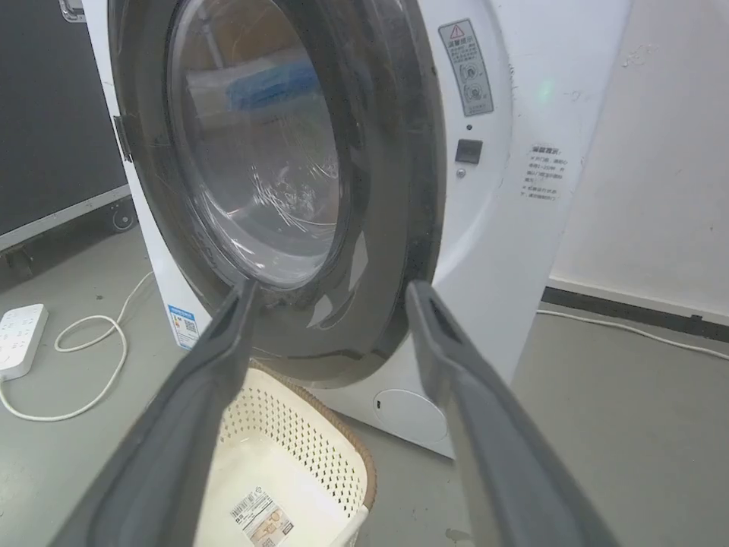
Along the viewing direction, how far away is point 420,422? Tell me briefly.
Roughly 56.4 centimeters.
Looking at this photo, is point 103,187 or point 598,170 farther from where the picture was taken? Answer in a sentence.
Point 103,187 is further away.
Estimate depth: point 601,72. Tell me briefly.
29.2 centimeters or so.
dist point 420,422 to point 601,72? Tell me briefly.
Estimated: 47.1 centimeters.
So how far away from us is point 33,496 in this picture? Tell me briefly.
Estimated at 50.1 centimeters.
Tell me the distance from the camera to point 79,149. Answer in a sentence.
The depth is 100.1 centimeters.
